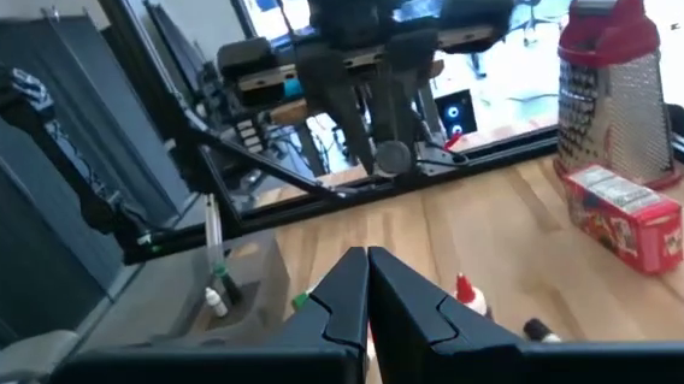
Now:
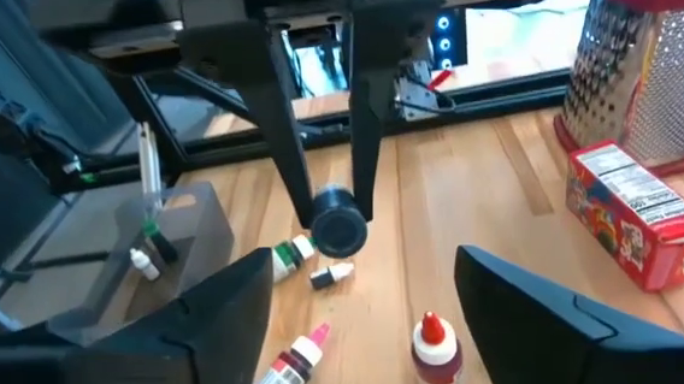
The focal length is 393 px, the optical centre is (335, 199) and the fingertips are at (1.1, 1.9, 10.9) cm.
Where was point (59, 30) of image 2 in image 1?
[229, 67]
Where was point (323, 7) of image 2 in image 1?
[371, 50]
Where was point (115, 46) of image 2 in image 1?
[252, 80]
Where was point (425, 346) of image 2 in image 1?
[462, 302]
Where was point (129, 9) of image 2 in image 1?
[264, 58]
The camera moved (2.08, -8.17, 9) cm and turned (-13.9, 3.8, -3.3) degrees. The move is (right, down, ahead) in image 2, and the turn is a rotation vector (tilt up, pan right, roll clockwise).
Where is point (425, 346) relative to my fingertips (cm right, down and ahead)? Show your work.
Match in image 1: (462, 302)
Lens distortion: small
With the camera's turn undone = (462, 302) rotated by (13.9, -3.8, 3.3) degrees = (427, 209)
Disparity in y = 209 − 346 = -137 px
Pixels from centre = 209 − 199 = 10 px
Depth = (focal length × move down − pixels from centre × move ahead) / disparity = (393 × (-8.17) − 10 × 9) / (-137) = (-3210.81 − 90) / (-137) = -3300.81 / (-137) = 24.1 cm
Right of the camera = (x − centre x) × depth / focal length = (425 − 335) × 24.1 / 393 = 5.5 cm
Down from the camera = (y − centre y) × depth / focal length = (346 − 199) × 24.1 / 393 = 9.0 cm
From the fingertips = (right, down, depth) − fingertips = (5.5, 9.0, 24.1) − (1.1, 1.9, 10.9) = (4.4, 7.1, 13.2) cm
Between the fingers? no
